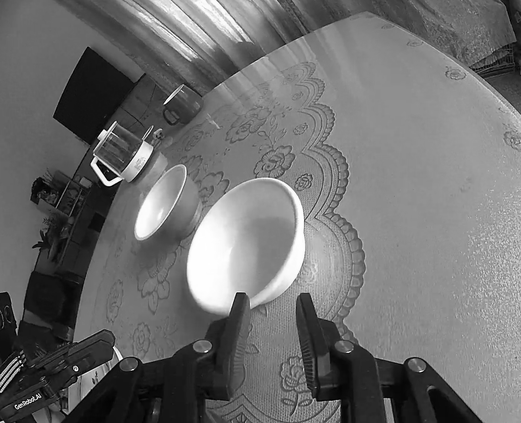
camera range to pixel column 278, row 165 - 276 millimetres
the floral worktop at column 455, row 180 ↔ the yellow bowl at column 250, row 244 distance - 191 millimetres
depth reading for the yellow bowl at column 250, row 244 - 232 millimetres
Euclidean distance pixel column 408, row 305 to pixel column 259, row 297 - 97 millimetres
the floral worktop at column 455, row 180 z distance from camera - 143 millimetres
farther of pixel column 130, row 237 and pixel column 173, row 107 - Pixel column 173, row 107
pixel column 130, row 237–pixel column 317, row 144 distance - 424 millimetres
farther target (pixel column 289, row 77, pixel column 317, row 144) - Pixel column 289, row 77
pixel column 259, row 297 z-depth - 148 millimetres
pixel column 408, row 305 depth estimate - 125 millimetres
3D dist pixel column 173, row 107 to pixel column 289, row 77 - 340 millimetres
